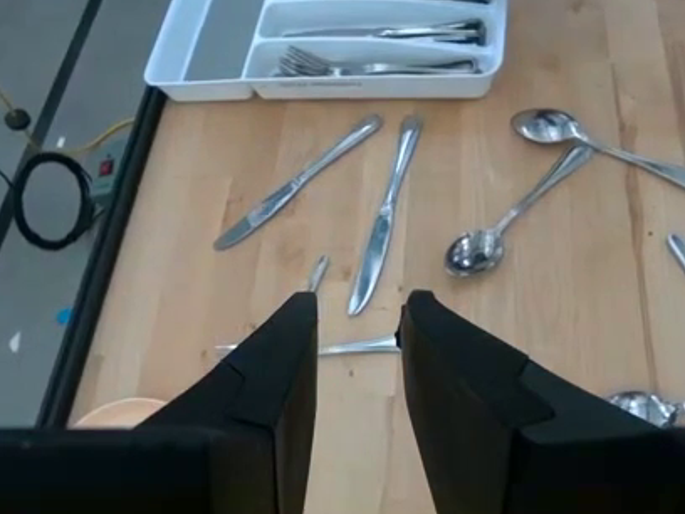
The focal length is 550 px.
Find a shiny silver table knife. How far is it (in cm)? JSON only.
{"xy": [277, 199], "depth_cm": 54.8}
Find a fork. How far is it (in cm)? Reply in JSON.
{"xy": [299, 62], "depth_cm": 58.2}
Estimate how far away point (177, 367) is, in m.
0.499
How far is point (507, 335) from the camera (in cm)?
43.6
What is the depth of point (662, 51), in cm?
51.1
